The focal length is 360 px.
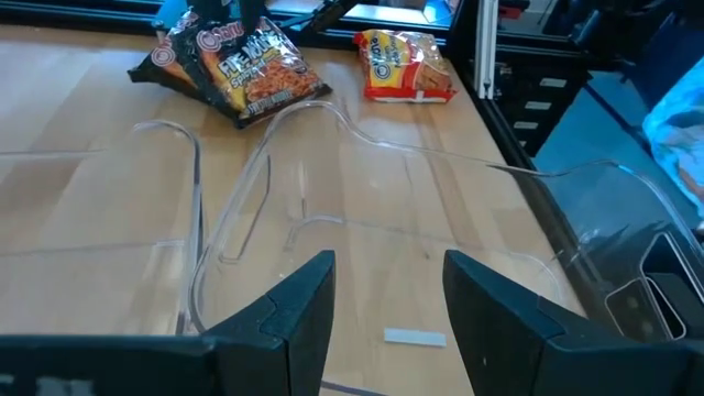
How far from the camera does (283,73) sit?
0.378 meters

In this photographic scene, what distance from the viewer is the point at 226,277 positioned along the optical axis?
26.3 centimetres

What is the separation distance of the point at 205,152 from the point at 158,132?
56 mm

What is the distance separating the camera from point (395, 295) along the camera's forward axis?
0.272 m

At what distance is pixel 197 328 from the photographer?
21.8 centimetres

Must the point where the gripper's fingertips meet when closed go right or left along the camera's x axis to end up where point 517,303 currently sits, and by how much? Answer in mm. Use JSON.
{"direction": "right", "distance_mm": 22}

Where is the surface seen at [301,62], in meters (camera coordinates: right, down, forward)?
(-0.060, -0.159, 0.404)

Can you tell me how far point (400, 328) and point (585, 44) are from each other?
1.935ft

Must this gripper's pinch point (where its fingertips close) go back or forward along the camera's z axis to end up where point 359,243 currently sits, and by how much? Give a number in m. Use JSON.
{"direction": "forward", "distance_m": 0.190}

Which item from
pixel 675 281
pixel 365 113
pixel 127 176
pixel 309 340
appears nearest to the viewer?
pixel 309 340

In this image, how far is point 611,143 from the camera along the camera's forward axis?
2.015 metres

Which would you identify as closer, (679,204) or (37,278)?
(37,278)

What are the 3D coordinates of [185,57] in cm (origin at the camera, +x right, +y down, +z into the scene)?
(-16.8, -14.3, 35.0)

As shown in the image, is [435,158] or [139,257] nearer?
[139,257]

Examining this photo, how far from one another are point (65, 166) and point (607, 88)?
3.016 m

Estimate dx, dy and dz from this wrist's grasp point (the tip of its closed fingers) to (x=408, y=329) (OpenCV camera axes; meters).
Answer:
(0.028, 0.073, 0.146)

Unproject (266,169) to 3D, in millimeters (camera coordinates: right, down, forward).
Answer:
(-84, -30, 340)

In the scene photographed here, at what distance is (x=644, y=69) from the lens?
7.820 ft

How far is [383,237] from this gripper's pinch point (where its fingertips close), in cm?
19.9

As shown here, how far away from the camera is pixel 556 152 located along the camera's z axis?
6.129ft

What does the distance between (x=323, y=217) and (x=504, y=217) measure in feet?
0.569

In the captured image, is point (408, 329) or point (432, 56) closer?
point (408, 329)

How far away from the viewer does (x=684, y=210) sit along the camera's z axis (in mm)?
1718

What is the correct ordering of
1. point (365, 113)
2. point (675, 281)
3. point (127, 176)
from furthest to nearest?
point (365, 113), point (127, 176), point (675, 281)

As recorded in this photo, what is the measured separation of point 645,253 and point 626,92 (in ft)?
9.338

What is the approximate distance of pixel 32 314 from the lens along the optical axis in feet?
0.746

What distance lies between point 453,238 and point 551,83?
0.427 metres
